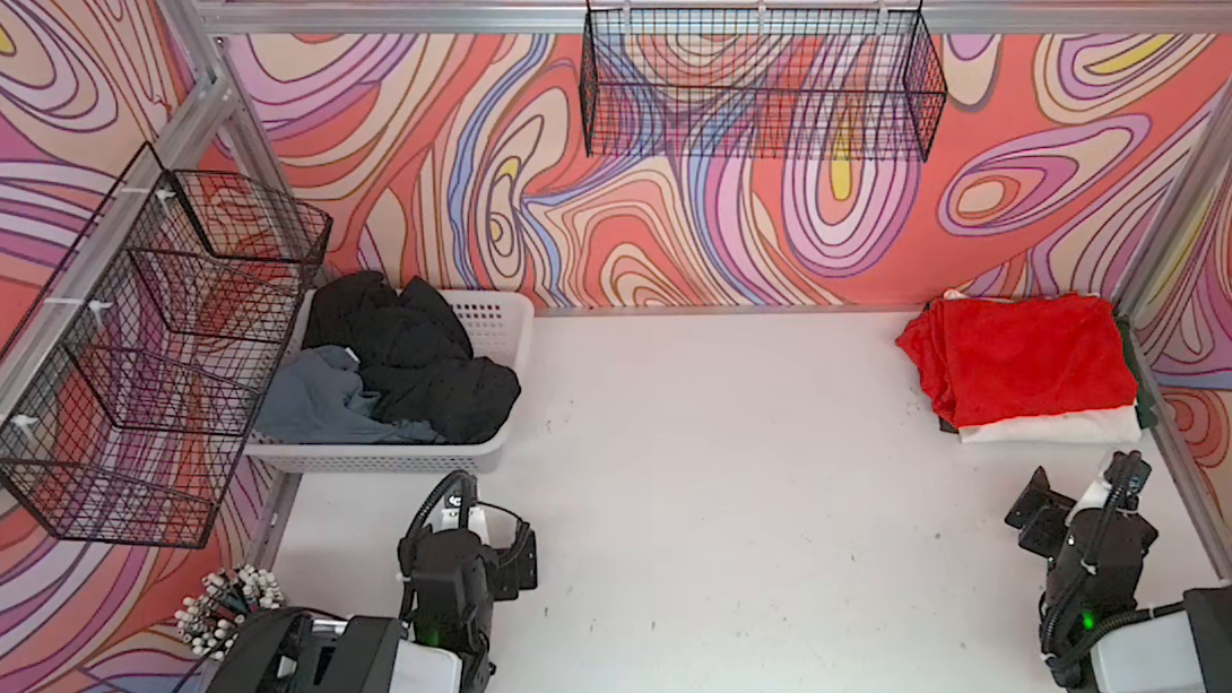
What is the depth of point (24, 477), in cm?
63.3
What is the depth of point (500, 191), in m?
1.129
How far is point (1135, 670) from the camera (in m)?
0.650
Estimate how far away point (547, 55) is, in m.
0.996
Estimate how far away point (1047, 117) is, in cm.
105.9
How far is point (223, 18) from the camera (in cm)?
91.3
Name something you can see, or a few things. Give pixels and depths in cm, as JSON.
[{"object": "grey garment in basket", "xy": [318, 396], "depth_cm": 101.4}, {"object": "black garment in basket", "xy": [413, 351], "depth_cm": 106.8}]
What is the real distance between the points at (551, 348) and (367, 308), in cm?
28.9
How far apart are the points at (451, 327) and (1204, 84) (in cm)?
100.9
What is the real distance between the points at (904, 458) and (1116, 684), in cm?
44.7
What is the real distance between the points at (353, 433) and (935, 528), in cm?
71.2
